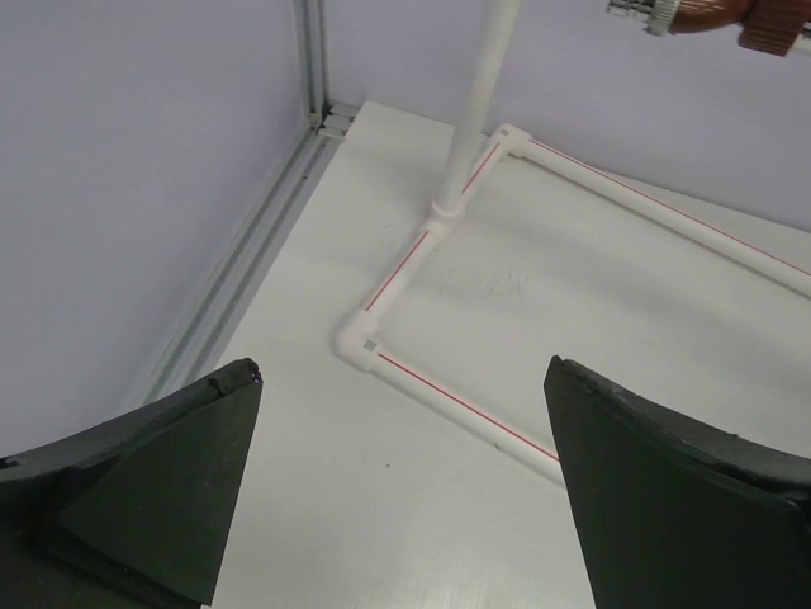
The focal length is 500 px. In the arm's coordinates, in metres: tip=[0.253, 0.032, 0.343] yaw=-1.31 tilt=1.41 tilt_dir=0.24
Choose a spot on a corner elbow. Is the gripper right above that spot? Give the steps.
Corner elbow: at (361, 347)
Spot straight below the gripper: (373, 520)
Error right in the image: about -0.017 m
Error up in the image: about 0.164 m
Image right, in the arm's axes = (cos(yaw), sin(yaw)) = (cos(-1.31), sin(-1.31)) = (0.258, -0.966)
Image up, in the arm's axes = (-sin(yaw), cos(yaw)) = (0.966, 0.258)
Move = error right * image right + error up * image up = -0.017 * (0.258, -0.966) + 0.164 * (0.966, 0.258) = (0.154, 0.059) m
Goal = tip + move = (0.253, 0.032) + (0.154, 0.059) = (0.407, 0.091) m
Length of the move = sqrt(0.154^2 + 0.059^2) = 0.165 m
Lined up (within 0.02 m)? 0.165 >= 0.02, so no
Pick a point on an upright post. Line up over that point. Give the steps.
Upright post: at (475, 114)
Spot straight below the gripper: (373, 520)
Error right in the image: about 0.078 m
Error up in the image: about 0.318 m
Image right, in the arm's axes = (cos(yaw), sin(yaw)) = (cos(-1.31), sin(-1.31)) = (0.258, -0.966)
Image up, in the arm's axes = (-sin(yaw), cos(yaw)) = (0.966, 0.258)
Move = error right * image right + error up * image up = 0.078 * (0.258, -0.966) + 0.318 * (0.966, 0.258) = (0.327, 0.007) m
Goal = tip + move = (0.253, 0.032) + (0.327, 0.007) = (0.580, 0.039) m
Length of the move = sqrt(0.327^2 + 0.007^2) = 0.327 m
Lined up before the move (within 0.02 m)? 0.327 >= 0.02, so no
